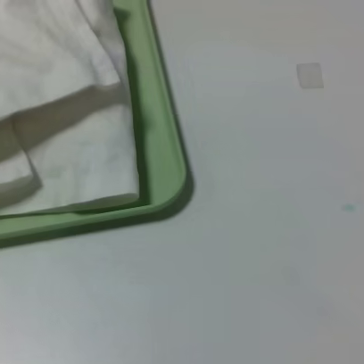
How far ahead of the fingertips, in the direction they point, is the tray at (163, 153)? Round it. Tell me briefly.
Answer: 32cm forward.
